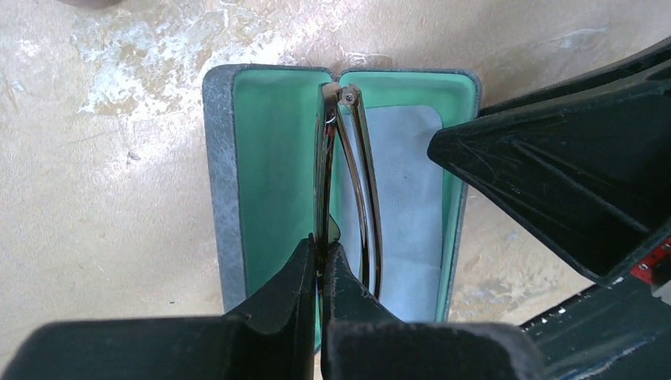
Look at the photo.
how far is it the light blue cloth at (407, 198) to the open blue-grey case at (225, 198)
Answer in a sentence.
The light blue cloth at (407, 198) and the open blue-grey case at (225, 198) sit about 91 mm from each other.
Of pixel (417, 128) and the open blue-grey case at (225, 198), which sits deeper in the scene? Answer in a sentence.
In this photo, of pixel (417, 128) and the open blue-grey case at (225, 198), the more distant one is pixel (417, 128).
Could you estimate how far pixel (591, 303) is from the camera? Tell me briefly.
The camera is separated from pixel (591, 303) by 239 mm.
Along the viewing direction, how far away is pixel (62, 316)? Tell me briefly.
Pixel (62, 316) sits 207 mm from the camera.
Estimate the real-world distance between pixel (591, 303) and pixel (581, 207). Tell me briefly.
Straight-line distance, pixel (591, 303) to pixel (581, 207): 171 mm.
Find the distance between pixel (62, 316) and pixel (417, 128). Answer in a sentence.
In the real scene, pixel (62, 316) and pixel (417, 128) are separated by 239 mm, point to point.
What's the depth of the light blue cloth at (407, 198) in this frame? Answer in a sentence.
Relative to the camera, the light blue cloth at (407, 198) sits at a depth of 175 mm.
How much extra distance from the camera does pixel (619, 36) have compared with pixel (581, 207)? Tell me briefly.
The range offset of pixel (619, 36) beyond pixel (581, 207) is 66 mm.
